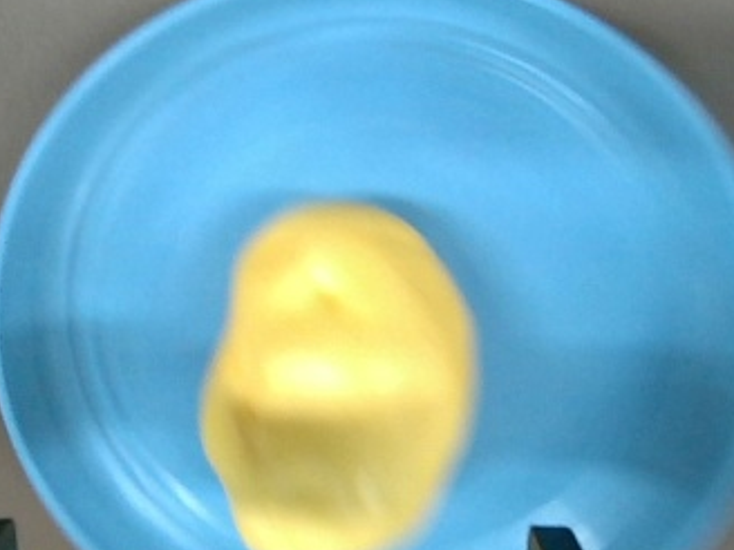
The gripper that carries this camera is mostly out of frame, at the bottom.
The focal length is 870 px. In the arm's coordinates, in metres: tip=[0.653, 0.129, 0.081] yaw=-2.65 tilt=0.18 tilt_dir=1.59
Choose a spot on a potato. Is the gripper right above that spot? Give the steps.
Potato: at (336, 383)
Spot straight below the gripper: (298, 453)
Gap right in the picture: about 0.009 m
Gap up in the picture: about 0.018 m
Picture right, in the arm's axes = (cos(yaw), sin(yaw)) = (cos(-2.65), sin(-2.65)) = (-0.882, -0.472)
Picture up, in the arm's axes = (-sin(yaw), cos(yaw)) = (0.472, -0.882)
Move = gap right * picture right + gap up * picture up = 0.009 * (-0.882, -0.472) + 0.018 * (0.472, -0.882) = (0.001, -0.020) m
Goal = tip + move = (0.653, 0.129) + (0.001, -0.020) = (0.654, 0.109) m
Length of the move = sqrt(0.001^2 + (-0.020)^2) = 0.02002 m
Lined up (within 0.02 m)? 0.02002 >= 0.02, so no
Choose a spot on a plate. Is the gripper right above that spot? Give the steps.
Plate: at (623, 224)
Spot straight below the gripper: (298, 453)
Gap right in the picture: about 0.079 m
Gap up in the picture: about 0.043 m
Picture right, in the arm's axes = (cos(yaw), sin(yaw)) = (cos(-2.65), sin(-2.65)) = (-0.882, -0.472)
Picture up, in the arm's axes = (-sin(yaw), cos(yaw)) = (0.472, -0.882)
Move = gap right * picture right + gap up * picture up = 0.079 * (-0.882, -0.472) + 0.043 * (0.472, -0.882) = (-0.049, -0.075) m
Goal = tip + move = (0.653, 0.129) + (-0.049, -0.075) = (0.604, 0.054) m
Length of the move = sqrt((-0.049)^2 + (-0.075)^2) = 0.090 m
Lined up (within 0.02 m)? 0.090 >= 0.02, so no
